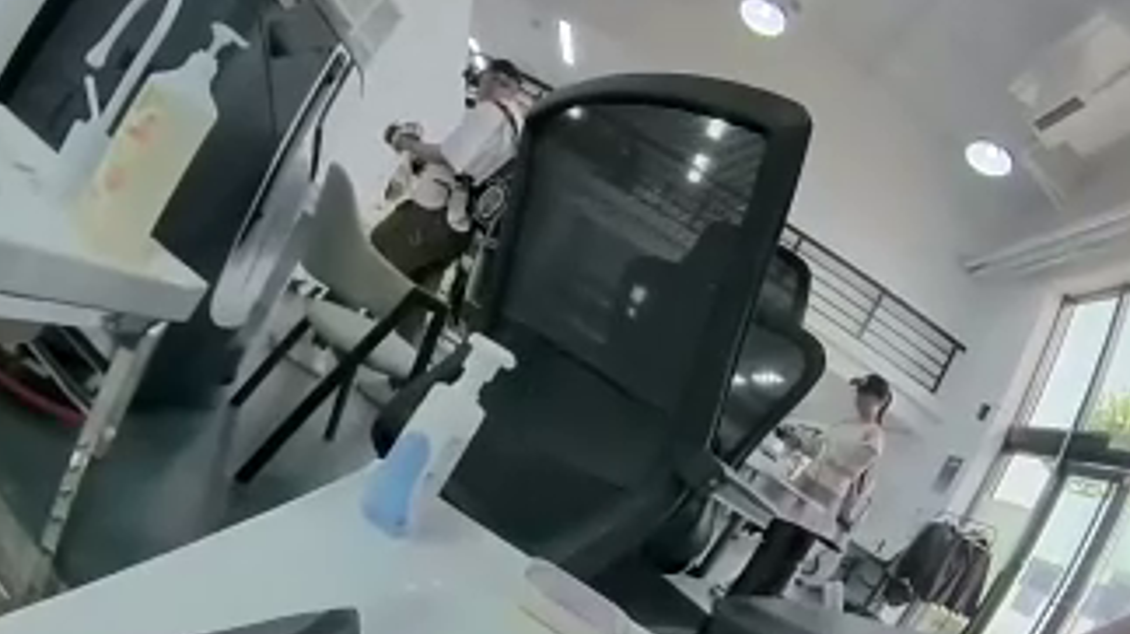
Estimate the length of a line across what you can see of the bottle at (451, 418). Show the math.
Real span ≈ 16.4 cm
Endpoints: (376, 525), (501, 347)
Span in pixels = √((501 - 376)² + (525 - 347)²) = 218 px
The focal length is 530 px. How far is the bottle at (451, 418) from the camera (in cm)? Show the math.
Depth = focal length · real span / span in pixels = 530 · 16.4 / 218 = 39.9 cm
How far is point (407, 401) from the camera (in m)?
0.77
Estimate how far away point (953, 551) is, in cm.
380.7
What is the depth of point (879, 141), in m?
5.60
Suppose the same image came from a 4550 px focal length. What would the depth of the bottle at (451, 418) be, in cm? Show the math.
Depth = focal length · real span / span in pixels = 4550 · 16.4 / 218 = 342.3 cm
